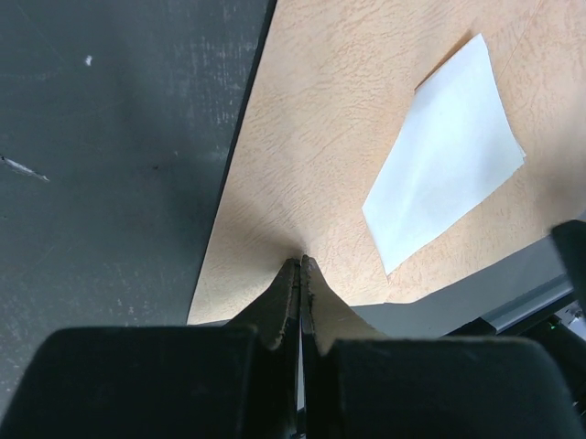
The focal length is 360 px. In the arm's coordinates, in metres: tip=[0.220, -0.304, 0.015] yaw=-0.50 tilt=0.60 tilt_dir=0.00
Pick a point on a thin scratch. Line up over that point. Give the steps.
Thin scratch: at (11, 164)
Where the gripper would land: (297, 263)
Gap right in the image ≈ -0.077 m
Gap up in the image ≈ 0.065 m
Image right, in the arm's axes = (cos(yaw), sin(yaw)) = (cos(-0.50), sin(-0.50)) = (0.878, -0.479)
Image up, in the arm's axes = (-sin(yaw), cos(yaw)) = (0.479, 0.878)
Move = gap right · image right + gap up · image up = -0.077 · (0.878, -0.479) + 0.065 · (0.479, 0.878) = (-0.036, 0.094) m
New position = tip + move = (0.220, -0.304) + (-0.036, 0.094) = (0.184, -0.210) m
Length of the move = √((-0.036)² + 0.094²) = 0.101 m
Lined up before the move (within 0.02 m)? 0.101 ≥ 0.02, so no
